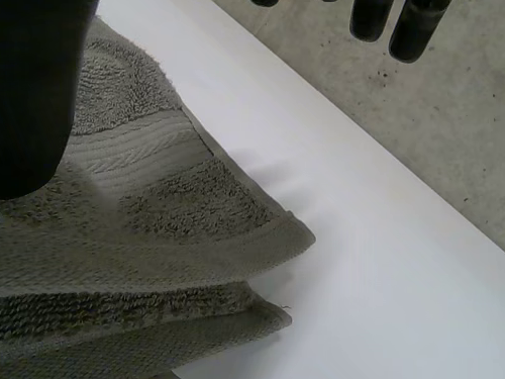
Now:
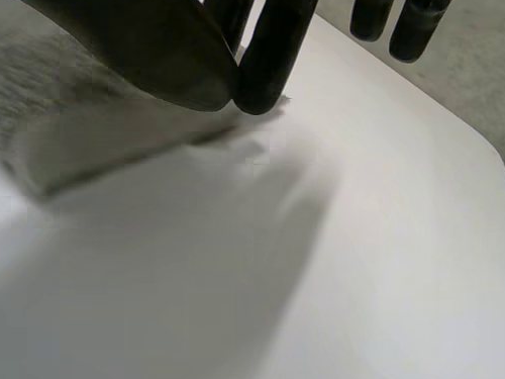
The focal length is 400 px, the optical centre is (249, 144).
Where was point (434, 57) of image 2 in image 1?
out of view
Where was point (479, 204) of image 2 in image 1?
out of view
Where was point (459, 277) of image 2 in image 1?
out of view
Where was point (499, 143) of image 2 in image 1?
out of view
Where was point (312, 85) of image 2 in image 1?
[408, 302]
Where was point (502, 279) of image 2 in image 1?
out of view
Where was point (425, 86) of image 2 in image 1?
out of view
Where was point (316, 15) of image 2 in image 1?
[401, 164]
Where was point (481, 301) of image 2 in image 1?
out of view
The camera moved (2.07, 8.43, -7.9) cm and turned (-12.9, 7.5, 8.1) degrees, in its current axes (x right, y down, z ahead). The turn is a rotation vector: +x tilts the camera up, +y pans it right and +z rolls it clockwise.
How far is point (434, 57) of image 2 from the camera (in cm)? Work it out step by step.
In image 1: out of view, so can't triangulate
Depth by eye ≈ 60.4 cm
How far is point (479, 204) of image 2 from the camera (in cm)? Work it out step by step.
In image 1: out of view, so can't triangulate
Depth by eye ≈ 37.5 cm
